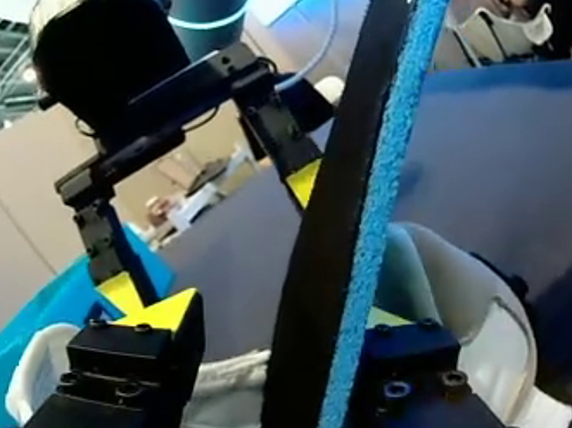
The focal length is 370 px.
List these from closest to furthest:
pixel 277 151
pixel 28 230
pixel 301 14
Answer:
pixel 277 151
pixel 301 14
pixel 28 230

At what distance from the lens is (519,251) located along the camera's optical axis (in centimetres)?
20.7

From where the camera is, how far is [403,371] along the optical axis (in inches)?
2.95

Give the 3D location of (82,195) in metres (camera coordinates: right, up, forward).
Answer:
(-0.108, 0.006, 0.173)

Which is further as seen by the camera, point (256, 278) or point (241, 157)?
point (241, 157)

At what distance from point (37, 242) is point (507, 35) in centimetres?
300.1

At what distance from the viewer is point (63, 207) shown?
216.1cm

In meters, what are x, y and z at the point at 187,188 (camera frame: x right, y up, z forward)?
(-0.540, 0.130, 1.957)

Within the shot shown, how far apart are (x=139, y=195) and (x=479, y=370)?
2.557 meters

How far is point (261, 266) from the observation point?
0.467 meters

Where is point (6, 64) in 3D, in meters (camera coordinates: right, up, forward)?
(-5.177, 2.537, 4.857)

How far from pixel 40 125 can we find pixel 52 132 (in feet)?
0.355

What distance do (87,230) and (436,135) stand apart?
40.7 centimetres

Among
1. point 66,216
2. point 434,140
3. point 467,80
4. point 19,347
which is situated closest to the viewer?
point 19,347

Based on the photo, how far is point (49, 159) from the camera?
2146 millimetres

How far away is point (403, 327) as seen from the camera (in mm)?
89

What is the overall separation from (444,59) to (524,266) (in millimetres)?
2098

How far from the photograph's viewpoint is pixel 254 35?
74.00 inches

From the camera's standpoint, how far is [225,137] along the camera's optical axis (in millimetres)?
2253

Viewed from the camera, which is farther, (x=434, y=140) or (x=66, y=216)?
(x=66, y=216)

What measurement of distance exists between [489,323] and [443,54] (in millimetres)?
2206

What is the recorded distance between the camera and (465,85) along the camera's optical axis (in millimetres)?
487

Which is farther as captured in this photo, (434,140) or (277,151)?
(434,140)
